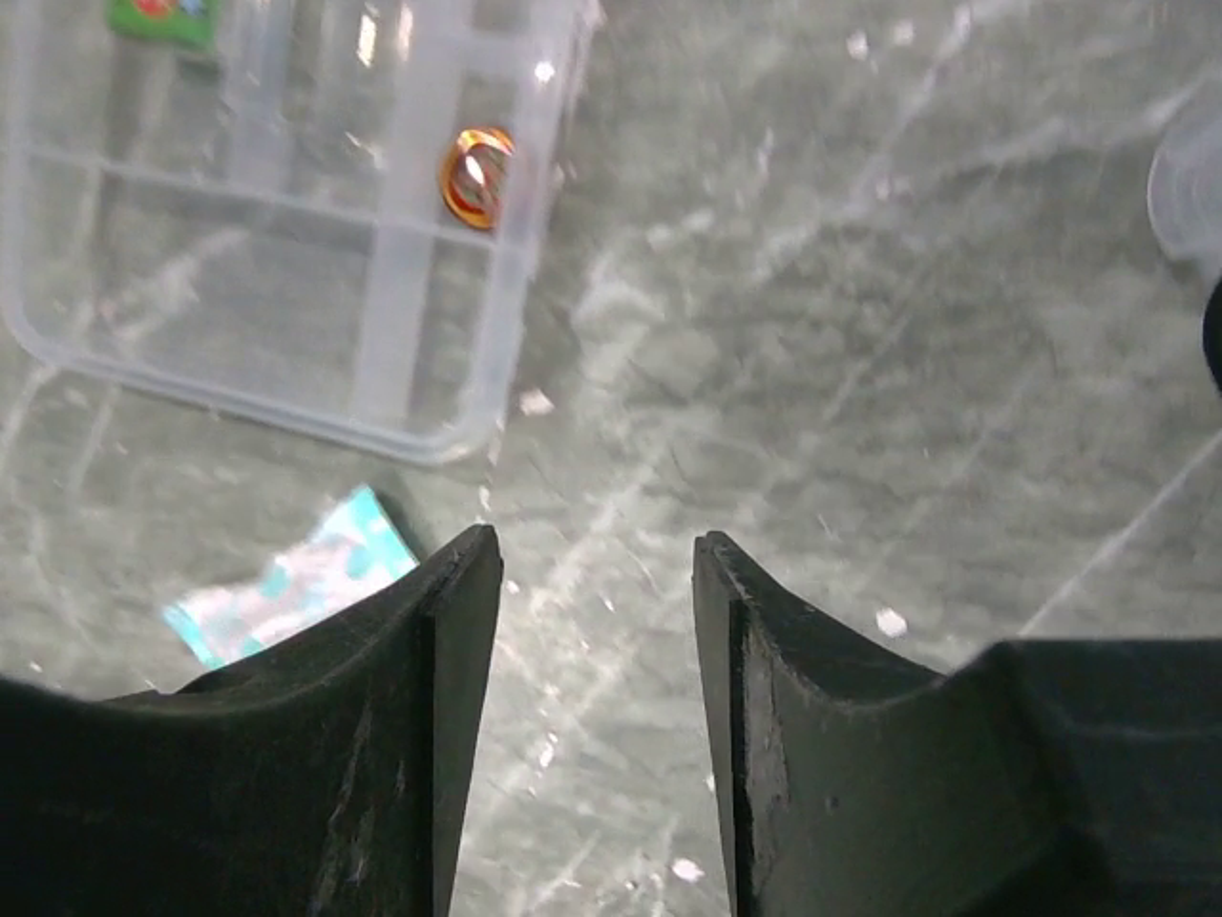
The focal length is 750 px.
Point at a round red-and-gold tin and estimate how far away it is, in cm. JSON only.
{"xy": [478, 161], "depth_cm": 20.3}
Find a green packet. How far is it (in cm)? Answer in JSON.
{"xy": [188, 33], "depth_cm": 19.4}
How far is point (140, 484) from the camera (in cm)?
24.1
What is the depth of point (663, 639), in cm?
21.0
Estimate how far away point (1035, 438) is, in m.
0.184
